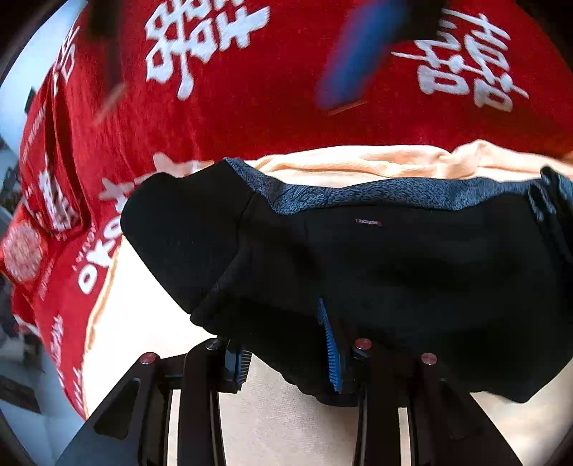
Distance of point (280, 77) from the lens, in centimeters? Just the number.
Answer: 23.8
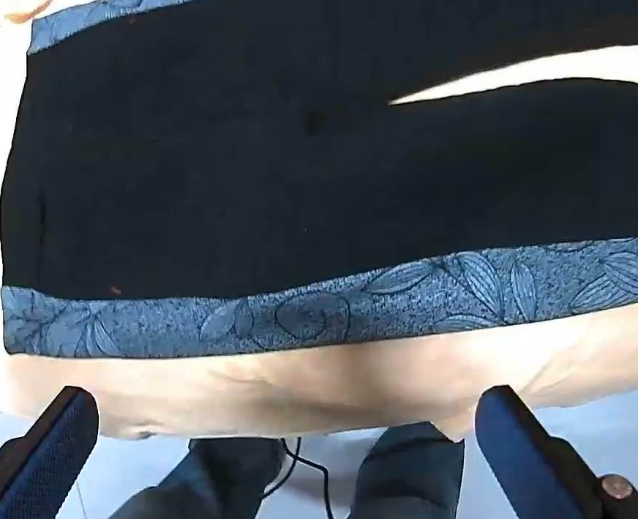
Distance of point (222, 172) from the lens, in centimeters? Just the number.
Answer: 32.5
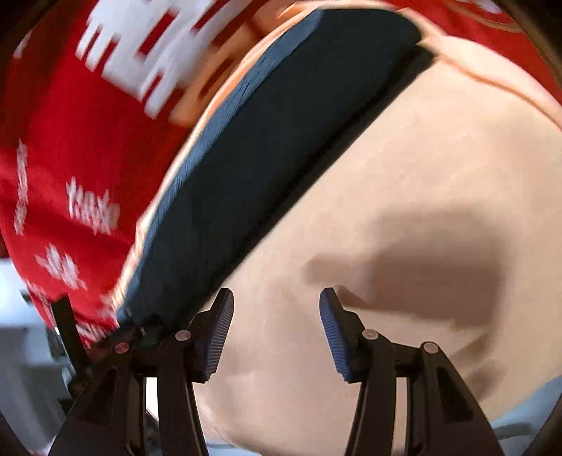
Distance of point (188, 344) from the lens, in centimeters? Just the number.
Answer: 7.0
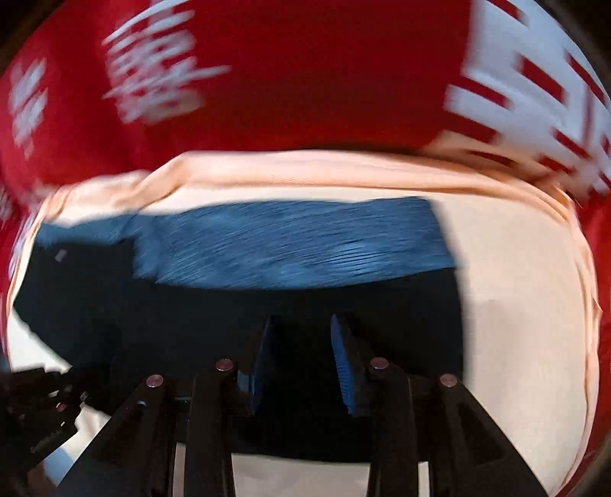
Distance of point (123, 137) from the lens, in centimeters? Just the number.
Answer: 19.1
